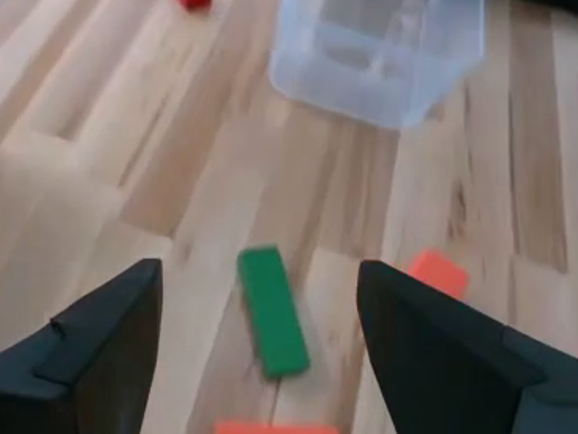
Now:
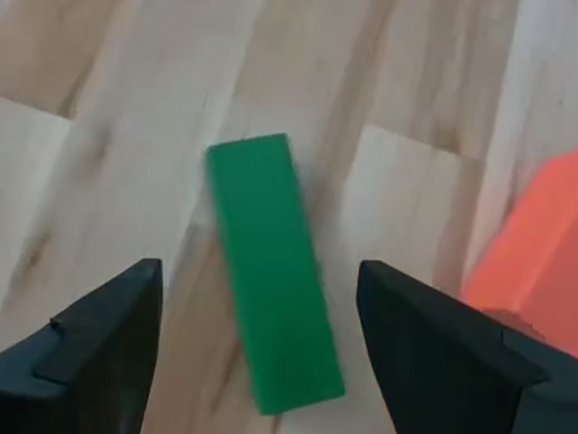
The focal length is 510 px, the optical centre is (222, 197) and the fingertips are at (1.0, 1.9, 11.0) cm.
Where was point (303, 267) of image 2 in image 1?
[288, 311]
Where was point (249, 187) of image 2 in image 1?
[261, 269]
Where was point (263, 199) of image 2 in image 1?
[267, 275]
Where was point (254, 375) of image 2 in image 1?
[263, 361]
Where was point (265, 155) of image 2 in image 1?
[268, 255]
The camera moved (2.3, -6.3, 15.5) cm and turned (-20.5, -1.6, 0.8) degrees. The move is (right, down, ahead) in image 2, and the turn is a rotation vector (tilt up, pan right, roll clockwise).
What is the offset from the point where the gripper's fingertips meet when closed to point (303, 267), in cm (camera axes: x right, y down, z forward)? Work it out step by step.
Same point in image 1: (288, 311)
Lens distortion: small
Without the rotation = (288, 311) rotated by (20.5, 1.6, -0.8) degrees = (302, 125)
Shift in y = 125 - 267 = -142 px
Pixels from centre = 125 - 197 = -72 px
Depth = (focal length · move down - pixels from centre · move ahead) / shift = (510 · (-6.3) - (-72) · 15.5) / (-142) = (-3213 - (-1116)) / (-142) = -2097 / (-142) = 14.8 cm
Right of the camera = (x - centre x) · depth / focal length = (303 - 222) · 14.8 / 510 = 2.4 cm
Down from the camera = (y - centre y) · depth / focal length = (267 - 197) · 14.8 / 510 = 2.0 cm
Offset = (right, down, depth) - fingertips = (2.4, 2.0, 14.8) - (1.0, 1.9, 11.0) = (1.4, 0.1, 3.8) cm
If I closed now, would that point be between the fingertips? no
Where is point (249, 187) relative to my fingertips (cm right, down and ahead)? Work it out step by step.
Same point in image 1: (261, 269)
Lens distortion: small
Without the rotation = (261, 269) rotated by (20.5, 1.6, -0.8) degrees = (276, 84)
Shift in y = 84 - 187 = -103 px
Pixels from centre = 84 - 197 = -113 px
Depth = (focal length · move down - pixels from centre · move ahead) / shift = (510 · (-6.3) - (-113) · 15.5) / (-103) = (-3213 - (-1751.5)) / (-103) = -1461.5 / (-103) = 14.2 cm
Right of the camera = (x - centre x) · depth / focal length = (249 - 222) · 14.2 / 510 = 0.8 cm
Down from the camera = (y - centre y) · depth / focal length = (187 - 197) · 14.2 / 510 = -0.3 cm
Offset = (right, down, depth) - fingertips = (0.8, -0.3, 14.2) - (1.0, 1.9, 11.0) = (-0.2, -2.2, 3.2) cm
If I closed now, would that point be between the fingertips? no
